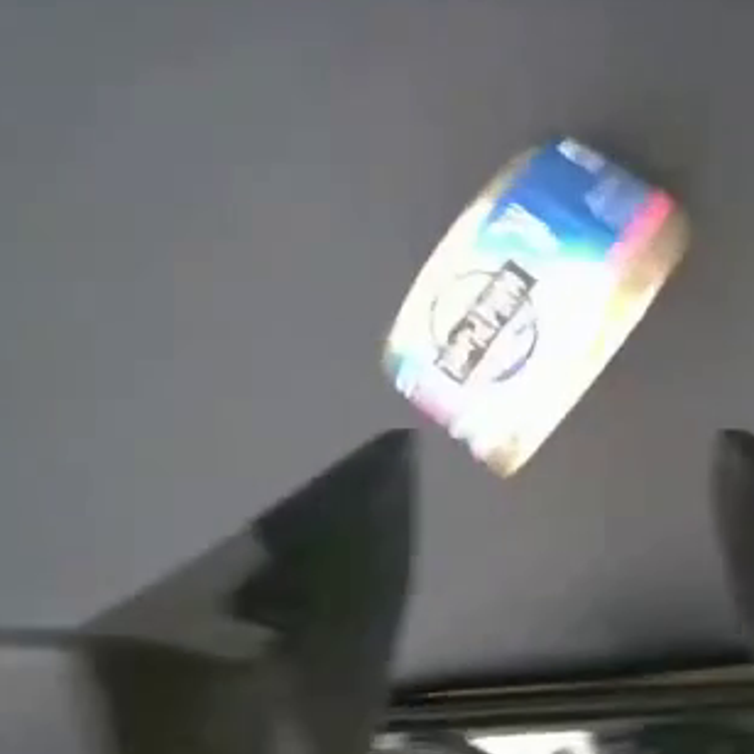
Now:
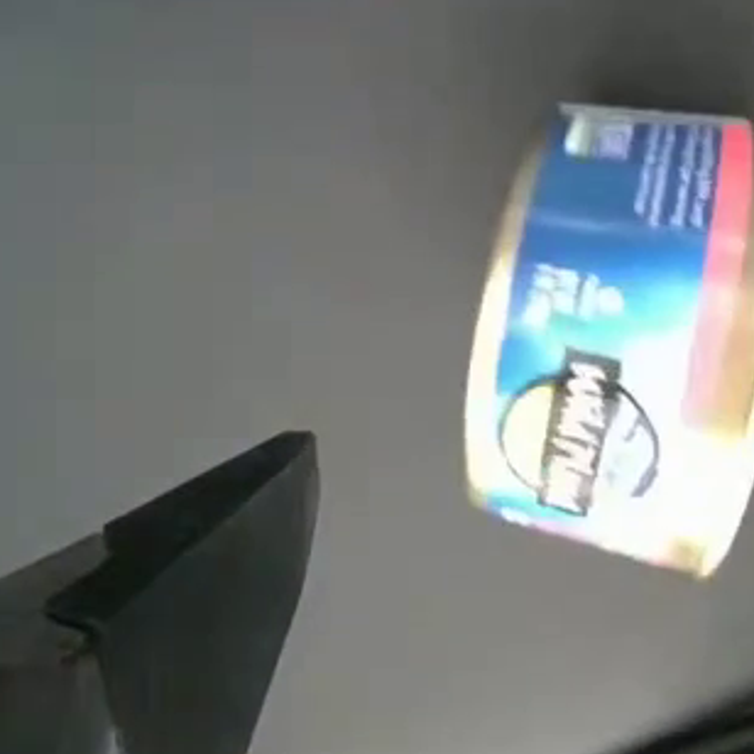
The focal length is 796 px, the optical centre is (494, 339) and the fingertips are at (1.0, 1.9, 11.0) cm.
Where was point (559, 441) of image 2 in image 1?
[473, 318]
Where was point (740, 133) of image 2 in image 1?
[663, 200]
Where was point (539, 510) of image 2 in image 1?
[430, 370]
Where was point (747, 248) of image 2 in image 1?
[636, 267]
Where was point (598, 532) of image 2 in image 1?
[460, 406]
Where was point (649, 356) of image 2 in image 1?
[559, 285]
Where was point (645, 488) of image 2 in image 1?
[509, 375]
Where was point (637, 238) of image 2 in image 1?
[578, 219]
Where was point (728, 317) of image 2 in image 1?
[607, 290]
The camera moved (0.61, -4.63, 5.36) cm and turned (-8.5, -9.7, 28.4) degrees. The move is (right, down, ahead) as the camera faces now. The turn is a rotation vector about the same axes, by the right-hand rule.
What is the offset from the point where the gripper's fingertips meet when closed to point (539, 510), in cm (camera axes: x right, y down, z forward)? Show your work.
Match in image 1: (430, 370)
Lens distortion: small
Corrected for the turn = (430, 370) rotated by (8.5, 9.7, -28.4) degrees = (554, 250)
Parallax in y = 250 − 510 = -260 px
Pixels from centre = 250 − 339 = -89 px
Depth = (focal length × move down − pixels from centre × move ahead) ÷ parallax = (796 × (-4.63) − (-89) × 5.36) ÷ (-260) = (-3685.48 − (-477.04)) ÷ (-260) = -3208.44 ÷ (-260) = 12.3 cm
Right of the camera = (x − centre x) × depth ÷ focal length = (539 − 494) × 12.3 ÷ 796 = 0.7 cm
Down from the camera = (y − centre y) × depth ÷ focal length = (510 − 339) × 12.3 ÷ 796 = 2.6 cm
Offset = (right, down, depth) − fingertips = (0.7, 2.6, 12.3) − (1.0, 1.9, 11.0) = (-0.3, 0.7, 1.3) cm
Between the fingers? maybe
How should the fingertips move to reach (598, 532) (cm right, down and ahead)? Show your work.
Match in image 1: (460, 406)
Lens distortion: small
Corrected for the turn = (460, 406) rotated by (8.5, 9.7, -28.4) degrees = (597, 267)
Parallax in y = 267 − 532 = -265 px
Pixels from centre = 267 − 339 = -72 px
Depth = (focal length × move down − pixels from centre × move ahead) ÷ parallax = (796 × (-4.63) − (-72) × 5.36) ÷ (-265) = (-3685.48 − (-385.92)) ÷ (-265) = -3299.56 ÷ (-265) = 12.5 cm
Right of the camera = (x − centre x) × depth ÷ focal length = (598 − 494) × 12.5 ÷ 796 = 1.6 cm
Down from the camera = (y − centre y) × depth ÷ focal length = (532 − 339) × 12.5 ÷ 796 = 3.0 cm
Offset = (right, down, depth) − fingertips = (1.6, 3.0, 12.5) − (1.0, 1.9, 11.0) = (0.6, 1.1, 1.5) cm
Between the fingers? maybe
